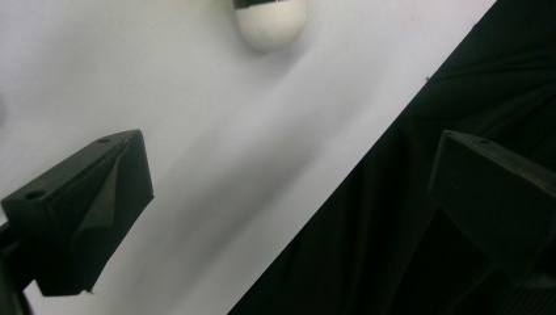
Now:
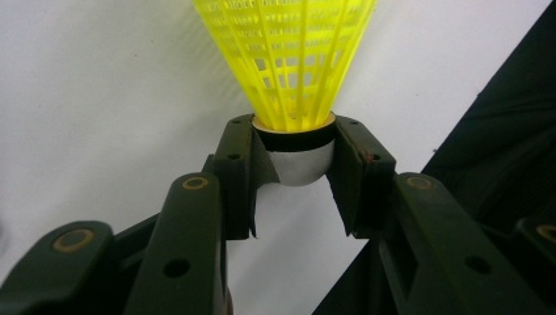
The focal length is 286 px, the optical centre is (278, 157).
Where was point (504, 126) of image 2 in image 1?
[499, 83]
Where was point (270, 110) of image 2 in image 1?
out of view
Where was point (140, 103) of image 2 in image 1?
out of view
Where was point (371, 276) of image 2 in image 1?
[360, 220]
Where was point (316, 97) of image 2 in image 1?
out of view
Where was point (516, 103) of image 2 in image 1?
[512, 60]
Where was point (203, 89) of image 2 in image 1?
out of view
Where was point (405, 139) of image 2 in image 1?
[399, 63]
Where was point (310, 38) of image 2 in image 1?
out of view
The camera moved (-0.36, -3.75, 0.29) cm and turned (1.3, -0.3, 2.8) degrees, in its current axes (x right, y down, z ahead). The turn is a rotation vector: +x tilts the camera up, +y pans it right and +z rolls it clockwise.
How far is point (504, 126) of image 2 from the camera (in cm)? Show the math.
In image 1: (499, 83)
Lens distortion: small
With the camera's turn undone = (499, 83) rotated by (-1.3, 0.3, -2.8) degrees = (496, 79)
Shift in y = 79 - 126 = -47 px
Pixels from centre = 79 - 157 = -78 px
Depth = (focal length * move down - pixels from centre * move ahead) / shift = (286 * (-3.75) - (-78) * 0.29) / (-47) = (-1072.5 - (-22.62)) / (-47) = -1049.88 / (-47) = 22.3 cm
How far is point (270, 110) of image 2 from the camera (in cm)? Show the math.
In image 1: out of view, so can't triangulate
Depth ~ 8.8 cm
